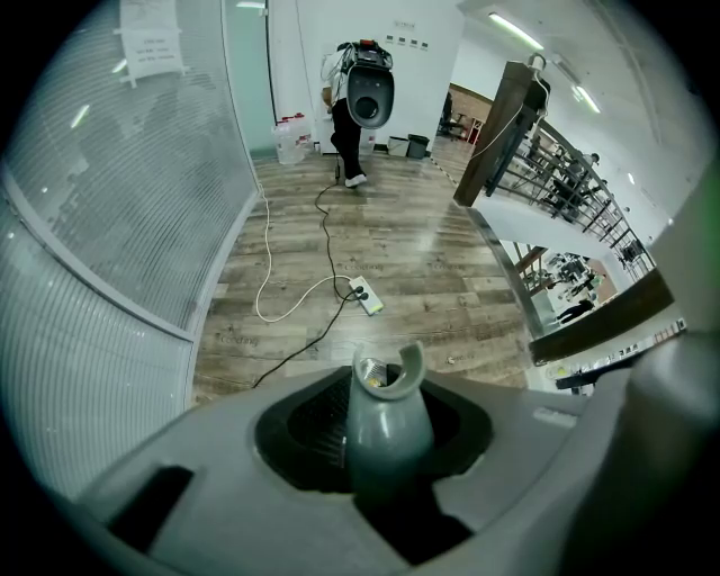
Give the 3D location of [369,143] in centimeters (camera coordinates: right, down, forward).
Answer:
(6.8, -187.4, 186.6)

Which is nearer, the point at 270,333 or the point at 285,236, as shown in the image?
the point at 270,333

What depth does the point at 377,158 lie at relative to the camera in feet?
6.405

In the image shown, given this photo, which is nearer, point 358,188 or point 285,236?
point 285,236

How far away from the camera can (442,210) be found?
1.388 m

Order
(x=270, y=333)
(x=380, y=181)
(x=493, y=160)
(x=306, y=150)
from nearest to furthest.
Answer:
(x=270, y=333) → (x=493, y=160) → (x=380, y=181) → (x=306, y=150)

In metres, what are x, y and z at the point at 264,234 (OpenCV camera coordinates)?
(-0.708, -0.360, 1.087)

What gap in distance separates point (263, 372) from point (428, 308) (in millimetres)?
872

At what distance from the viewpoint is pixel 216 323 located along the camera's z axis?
74.3cm

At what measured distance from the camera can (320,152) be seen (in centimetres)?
196.8

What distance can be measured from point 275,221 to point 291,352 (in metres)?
0.981

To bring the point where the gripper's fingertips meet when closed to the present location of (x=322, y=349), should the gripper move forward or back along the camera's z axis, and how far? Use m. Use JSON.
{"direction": "forward", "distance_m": 0.629}

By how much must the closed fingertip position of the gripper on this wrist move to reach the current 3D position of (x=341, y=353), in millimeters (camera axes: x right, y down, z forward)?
(-112, 259, 625)

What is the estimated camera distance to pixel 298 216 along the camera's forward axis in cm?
120.1

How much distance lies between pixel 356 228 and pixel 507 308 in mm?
1162

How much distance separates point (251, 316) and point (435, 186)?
206.5cm

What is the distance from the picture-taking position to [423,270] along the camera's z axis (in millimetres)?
1011

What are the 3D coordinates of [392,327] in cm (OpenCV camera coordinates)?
(13.6, 21.1, 81.5)

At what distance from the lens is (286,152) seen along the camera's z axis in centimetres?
161.9

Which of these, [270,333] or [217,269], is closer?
[270,333]

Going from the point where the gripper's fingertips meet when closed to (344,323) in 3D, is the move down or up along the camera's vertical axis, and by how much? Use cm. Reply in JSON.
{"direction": "down", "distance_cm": 13.3}

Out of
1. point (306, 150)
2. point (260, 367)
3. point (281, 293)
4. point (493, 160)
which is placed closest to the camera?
point (260, 367)

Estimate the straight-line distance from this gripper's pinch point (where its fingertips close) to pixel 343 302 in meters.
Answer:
0.767

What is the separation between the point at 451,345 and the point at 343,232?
37.74 inches

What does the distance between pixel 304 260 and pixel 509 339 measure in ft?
4.326

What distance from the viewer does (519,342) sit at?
79.3cm

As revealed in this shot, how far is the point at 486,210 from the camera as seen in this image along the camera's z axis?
1.526 meters
